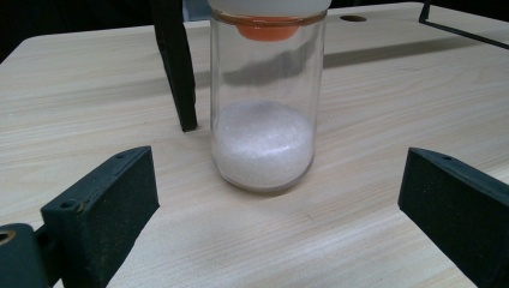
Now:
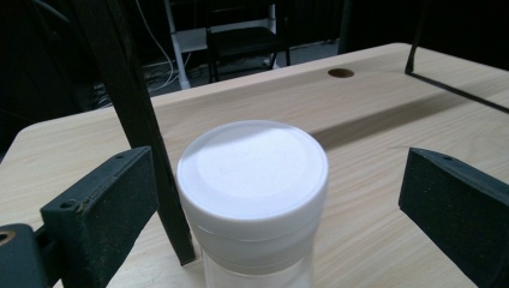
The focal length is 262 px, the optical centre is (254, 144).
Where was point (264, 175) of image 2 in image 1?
out of view
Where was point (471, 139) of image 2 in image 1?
[481, 68]
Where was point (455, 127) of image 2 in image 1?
[466, 60]
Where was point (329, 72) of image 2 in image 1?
[341, 17]
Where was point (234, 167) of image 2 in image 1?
out of view
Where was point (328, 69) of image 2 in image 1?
[340, 15]
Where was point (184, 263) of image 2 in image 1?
[186, 131]
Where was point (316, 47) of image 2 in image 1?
hidden
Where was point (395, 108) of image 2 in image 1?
[406, 44]
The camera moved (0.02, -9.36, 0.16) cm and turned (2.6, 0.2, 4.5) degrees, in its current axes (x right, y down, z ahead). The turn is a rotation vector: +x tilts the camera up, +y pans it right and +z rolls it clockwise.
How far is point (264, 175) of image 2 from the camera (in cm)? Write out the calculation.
In image 1: out of view, so can't triangulate
Depth by eye ≈ 9.1 cm
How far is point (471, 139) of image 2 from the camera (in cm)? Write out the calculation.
In image 1: (481, 68)
Lens distortion: small
Without the rotation = (481, 68) rotated by (-2.6, -0.2, -4.5) degrees = (470, 64)
Parallax in y = 64 − 139 = -75 px
Pixels from centre = 64 − 144 = -80 px
Depth = (focal length × move down − pixels from centre × move ahead) ÷ parallax = (262 × (-9.36) − (-80) × 0.16) ÷ (-75) = (-2452.32 − (-12.8)) ÷ (-75) = -2439.52 ÷ (-75) = 32.5 cm
